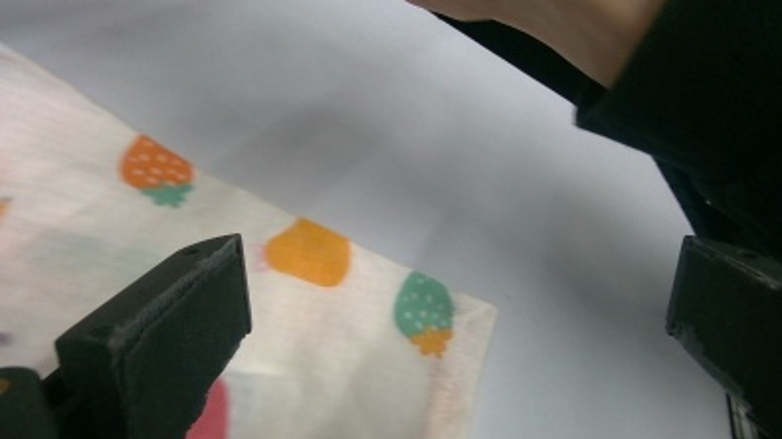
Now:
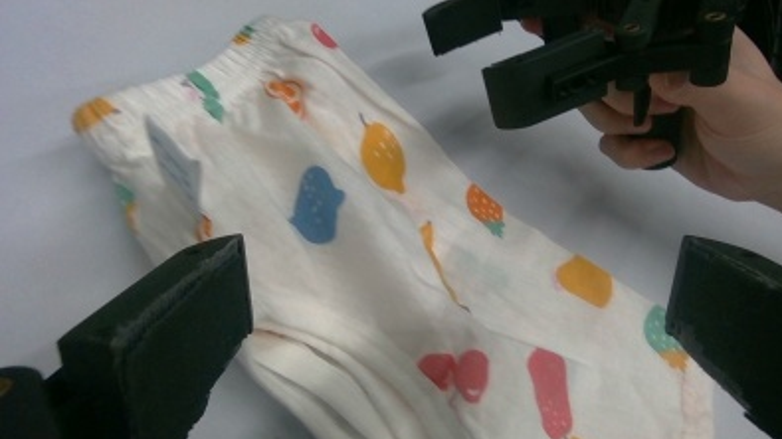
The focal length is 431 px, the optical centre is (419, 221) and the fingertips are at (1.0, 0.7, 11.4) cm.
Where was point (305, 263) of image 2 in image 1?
out of view
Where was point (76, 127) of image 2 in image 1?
out of view
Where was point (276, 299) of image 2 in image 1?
out of view
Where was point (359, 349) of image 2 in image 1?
out of view
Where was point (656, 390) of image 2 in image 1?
[389, 394]
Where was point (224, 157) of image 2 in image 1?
out of view
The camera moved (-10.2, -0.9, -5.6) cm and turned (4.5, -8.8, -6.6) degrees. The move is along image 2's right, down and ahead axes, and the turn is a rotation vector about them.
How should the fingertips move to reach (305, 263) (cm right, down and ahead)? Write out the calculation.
In image 1: out of view, so can't triangulate
Depth ≈ 15.1 cm
Right of the camera = (x - centre x) * depth / focal length = (305 - 419) * 15.1 / 431 = -4.0 cm
Down from the camera = (y - centre y) * depth / focal length = (263 - 221) * 15.1 / 431 = 1.5 cm
Offset = (right, down, depth) - fingertips = (-4.0, 1.5, 15.1) - (1.0, 0.7, 11.4) = (-5.0, 0.8, 3.7) cm
Would the fingertips close on that exact spot? no
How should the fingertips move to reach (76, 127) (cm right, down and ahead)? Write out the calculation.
In image 1: out of view, so can't triangulate
Depth ≈ 13.9 cm
Right of the camera ≈ -11.2 cm
Down from the camera ≈ -3.1 cm
Offset = (right, down, depth) - fingertips = (-11.2, -3.1, 13.9) - (1.0, 0.7, 11.4) = (-12.2, -3.8, 2.5) cm
Would the fingertips close on that exact spot? no
